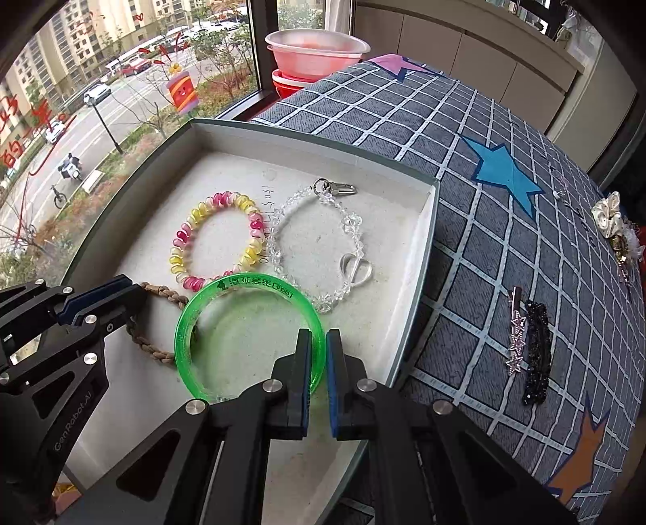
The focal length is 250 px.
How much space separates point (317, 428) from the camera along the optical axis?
111mm

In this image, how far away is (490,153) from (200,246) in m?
0.312

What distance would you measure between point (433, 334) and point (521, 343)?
0.073 metres

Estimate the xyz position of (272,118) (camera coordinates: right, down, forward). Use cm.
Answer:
(-4.4, -15.8, 21.2)

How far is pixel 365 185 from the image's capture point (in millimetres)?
166

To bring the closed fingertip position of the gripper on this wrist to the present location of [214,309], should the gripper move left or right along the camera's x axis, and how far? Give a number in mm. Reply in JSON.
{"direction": "left", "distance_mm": 58}

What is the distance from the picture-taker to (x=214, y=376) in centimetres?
11.7

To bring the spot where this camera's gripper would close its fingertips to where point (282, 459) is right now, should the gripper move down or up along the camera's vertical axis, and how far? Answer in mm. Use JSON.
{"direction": "down", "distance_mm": 59}

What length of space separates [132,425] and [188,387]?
6.3 cm

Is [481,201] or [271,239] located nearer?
[271,239]

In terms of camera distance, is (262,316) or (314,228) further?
(314,228)

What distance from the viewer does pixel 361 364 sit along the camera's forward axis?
93 millimetres

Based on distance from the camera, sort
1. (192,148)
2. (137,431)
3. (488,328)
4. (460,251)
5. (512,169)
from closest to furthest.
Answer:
(137,431) → (488,328) → (460,251) → (192,148) → (512,169)

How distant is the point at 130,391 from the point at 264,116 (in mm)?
264

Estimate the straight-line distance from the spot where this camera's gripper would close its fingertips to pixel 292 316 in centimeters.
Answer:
2.0

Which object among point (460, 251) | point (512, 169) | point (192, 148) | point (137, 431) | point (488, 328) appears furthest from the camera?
point (512, 169)

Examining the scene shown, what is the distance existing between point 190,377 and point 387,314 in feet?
0.364

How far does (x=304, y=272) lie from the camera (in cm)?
14.3

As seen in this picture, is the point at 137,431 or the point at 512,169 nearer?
the point at 137,431

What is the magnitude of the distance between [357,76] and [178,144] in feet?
0.875

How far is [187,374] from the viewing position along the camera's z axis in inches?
4.12

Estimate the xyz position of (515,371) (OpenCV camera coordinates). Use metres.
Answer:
(0.137, 0.066, 0.120)

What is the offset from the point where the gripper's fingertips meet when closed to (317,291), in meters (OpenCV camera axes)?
(0.000, -0.028, 0.010)

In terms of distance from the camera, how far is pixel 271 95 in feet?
3.011

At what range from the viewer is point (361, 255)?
0.146m

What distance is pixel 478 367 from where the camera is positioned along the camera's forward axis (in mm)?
124

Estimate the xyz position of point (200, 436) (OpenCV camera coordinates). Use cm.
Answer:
(-3.2, 4.4, 5.2)
